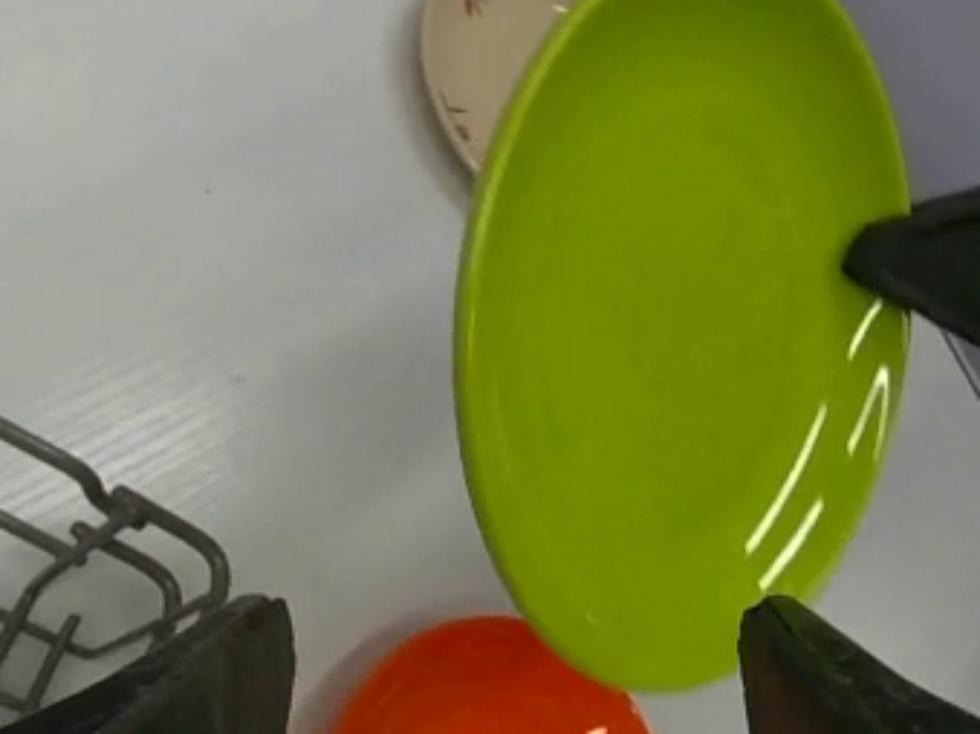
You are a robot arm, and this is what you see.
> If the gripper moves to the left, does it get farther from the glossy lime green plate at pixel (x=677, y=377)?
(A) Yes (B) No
A
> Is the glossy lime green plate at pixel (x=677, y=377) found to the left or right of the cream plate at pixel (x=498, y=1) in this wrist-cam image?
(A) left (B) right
B
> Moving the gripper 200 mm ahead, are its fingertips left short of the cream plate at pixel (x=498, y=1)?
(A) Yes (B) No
A
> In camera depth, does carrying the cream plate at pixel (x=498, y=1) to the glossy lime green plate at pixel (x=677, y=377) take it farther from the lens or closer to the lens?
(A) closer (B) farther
A
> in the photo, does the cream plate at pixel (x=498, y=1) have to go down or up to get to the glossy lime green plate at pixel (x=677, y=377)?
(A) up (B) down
B
